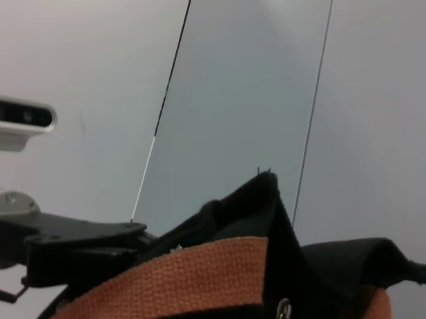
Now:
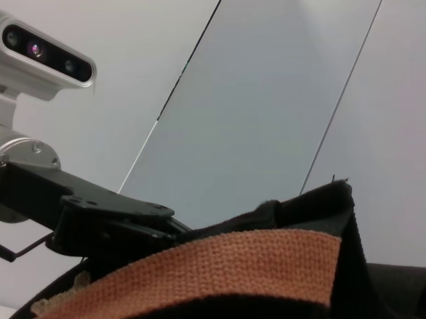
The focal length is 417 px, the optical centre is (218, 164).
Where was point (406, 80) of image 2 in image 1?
[369, 51]
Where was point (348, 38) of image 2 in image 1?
[306, 25]
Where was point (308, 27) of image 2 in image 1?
[267, 22]
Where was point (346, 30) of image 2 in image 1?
[303, 17]
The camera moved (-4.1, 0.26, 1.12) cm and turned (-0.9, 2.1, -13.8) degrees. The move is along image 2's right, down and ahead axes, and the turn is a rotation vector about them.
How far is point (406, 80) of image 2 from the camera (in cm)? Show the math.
In image 1: (369, 51)
Lens distortion: small
With the camera's turn undone = (369, 51) rotated by (0.9, -2.1, 13.8) degrees = (376, 83)
Shift in x = 376 − 406 = -30 px
Pixels from centre = 376 − 218 = 158 px
Depth = (focal length × move right − pixels from centre × move ahead) / shift = (417 × (-4.1) − 158 × 1.12) / (-30) = (-1709.7 − 176.96) / (-30) = -1886.66 / (-30) = 62.9 cm
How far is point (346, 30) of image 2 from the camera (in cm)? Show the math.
In image 1: (303, 17)
Lens distortion: small
With the camera's turn undone = (303, 17) rotated by (0.9, -2.1, 13.8) degrees = (321, 34)
Shift in x = 321 − 346 = -25 px
Pixels from centre = 321 − 218 = 103 px
Depth = (focal length × move right − pixels from centre × move ahead) / shift = (417 × (-4.1) − 103 × 1.12) / (-25) = (-1709.7 − 115.36) / (-25) = -1825.06 / (-25) = 73.0 cm
